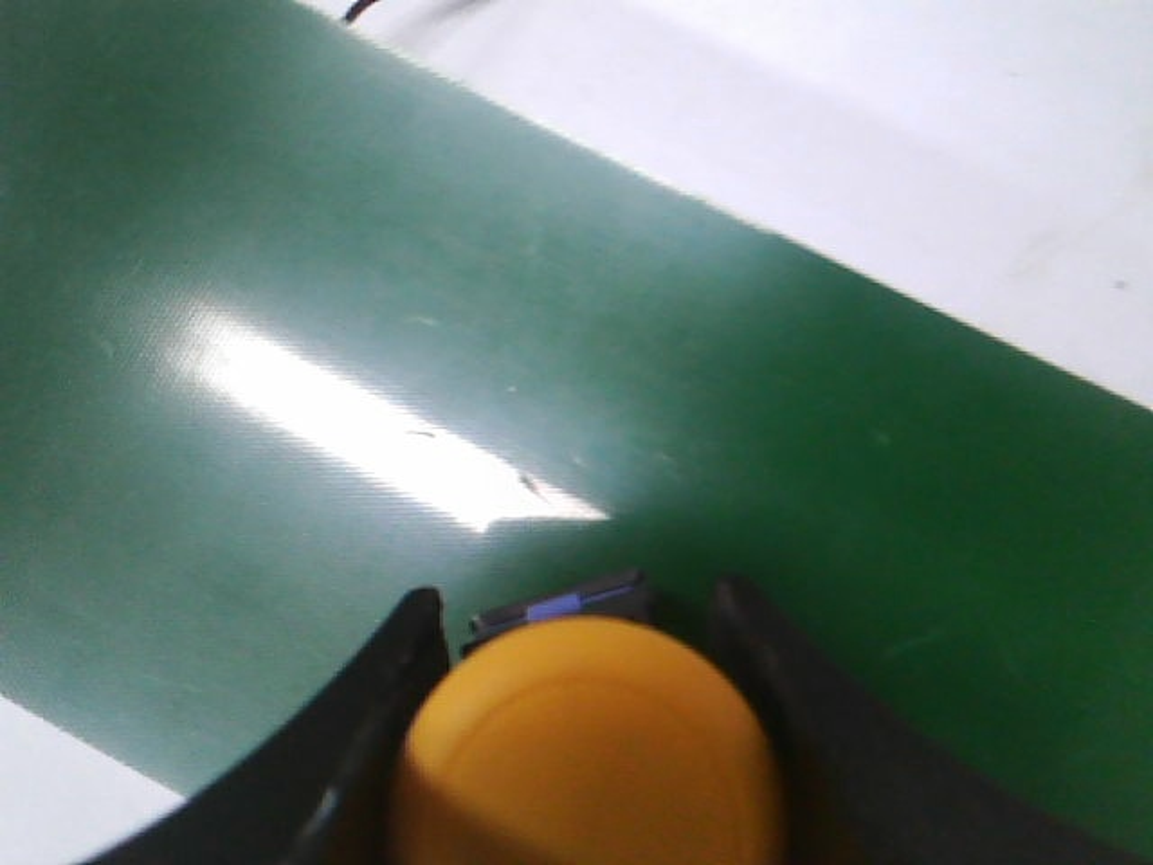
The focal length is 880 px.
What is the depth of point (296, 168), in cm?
18.4
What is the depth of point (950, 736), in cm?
16.7
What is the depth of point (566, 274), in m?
0.18
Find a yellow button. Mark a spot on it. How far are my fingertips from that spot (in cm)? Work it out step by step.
Where the fingertips would meet: pixel (593, 655), depth ≈ 11.7 cm
Yellow button: pixel (586, 739), depth ≈ 8.4 cm
Ahead = object depth − fingertip depth = 8.4 − 11.7 = -3.3 cm
Right of the fingertips ≈ -0.2 cm
Down from the fingertips ≈ -0.1 cm
Straight-line distance = √(ahead² + right² + down²) = √((-3.3)² + (-0.2)² + (-0.1)²) = 3.3 cm
